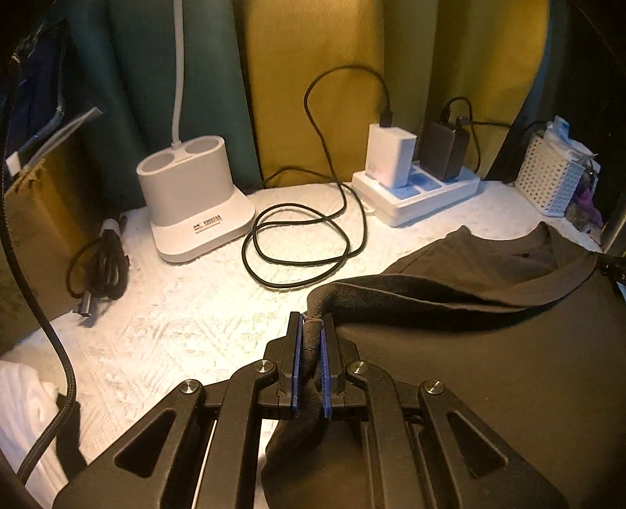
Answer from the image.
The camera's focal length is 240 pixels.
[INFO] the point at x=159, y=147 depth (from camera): 20 centimetres
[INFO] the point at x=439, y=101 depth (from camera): 22 centimetres
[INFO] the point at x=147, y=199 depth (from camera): 19 centimetres
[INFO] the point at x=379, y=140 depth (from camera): 21 centimetres
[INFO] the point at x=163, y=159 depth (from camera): 19 centimetres
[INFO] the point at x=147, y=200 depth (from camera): 19 centimetres
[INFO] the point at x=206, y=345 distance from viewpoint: 14 centimetres
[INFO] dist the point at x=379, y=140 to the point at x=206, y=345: 23 centimetres
